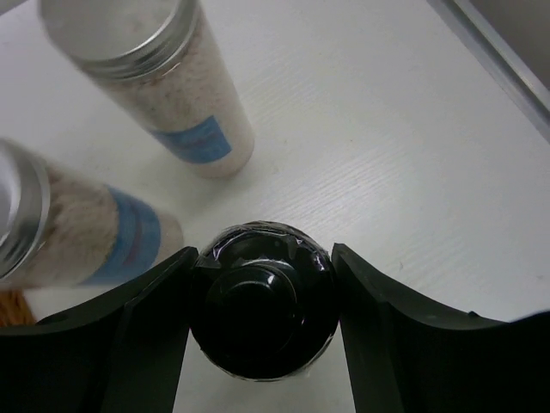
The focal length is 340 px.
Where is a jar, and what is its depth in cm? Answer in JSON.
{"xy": [149, 52], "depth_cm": 11.7}
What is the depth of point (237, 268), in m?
0.103
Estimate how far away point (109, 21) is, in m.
0.118
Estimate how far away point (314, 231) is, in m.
0.244
